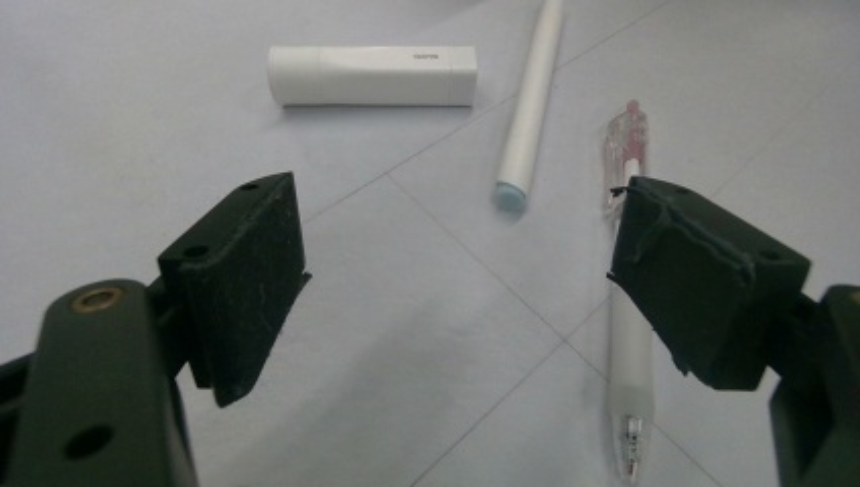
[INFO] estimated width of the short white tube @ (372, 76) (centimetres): 2.4
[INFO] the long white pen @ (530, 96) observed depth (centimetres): 19.3
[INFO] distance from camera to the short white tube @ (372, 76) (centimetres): 18.8
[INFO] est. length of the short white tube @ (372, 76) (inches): 3.5
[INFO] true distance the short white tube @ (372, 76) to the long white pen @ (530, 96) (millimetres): 69
